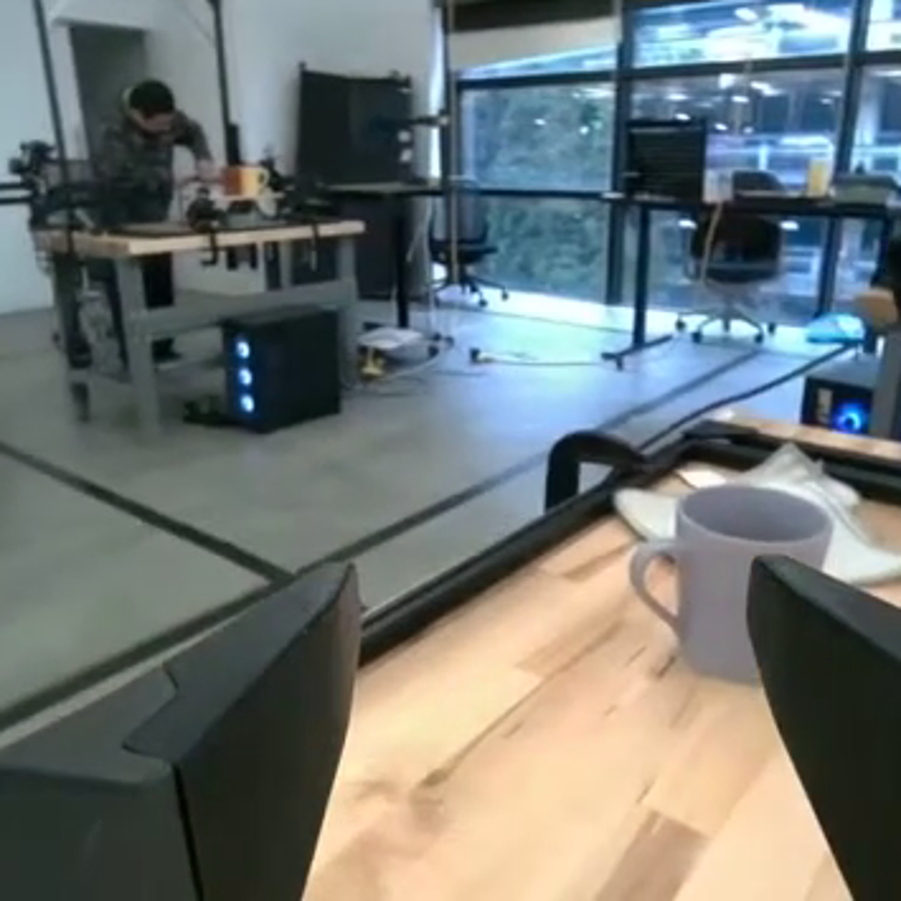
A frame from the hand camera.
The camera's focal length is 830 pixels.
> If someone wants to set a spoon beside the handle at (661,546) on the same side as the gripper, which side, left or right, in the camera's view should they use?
left
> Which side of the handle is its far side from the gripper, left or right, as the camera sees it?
right
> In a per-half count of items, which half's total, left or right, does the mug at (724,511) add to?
right
